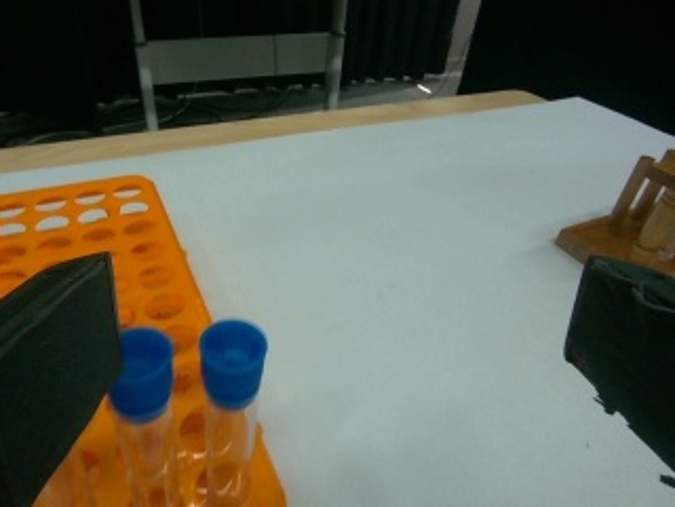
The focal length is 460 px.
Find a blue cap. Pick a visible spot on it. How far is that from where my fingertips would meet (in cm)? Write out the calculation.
Where the fingertips would meet: at (341, 280), depth ≈ 11.2 cm
Blue cap: at (233, 339), depth ≈ 11.1 cm
Forward = object depth − fingertip depth = 11.1 − 11.2 = -0.1 cm
Right of the fingertips ≈ -2.7 cm
Down from the fingertips ≈ 1.4 cm
Total distance = √(forward² + right² + down²) = √((-0.1)² + (-2.7)² + 1.4²) = 3.0 cm
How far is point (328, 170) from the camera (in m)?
0.43
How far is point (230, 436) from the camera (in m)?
0.12
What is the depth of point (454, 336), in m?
0.28
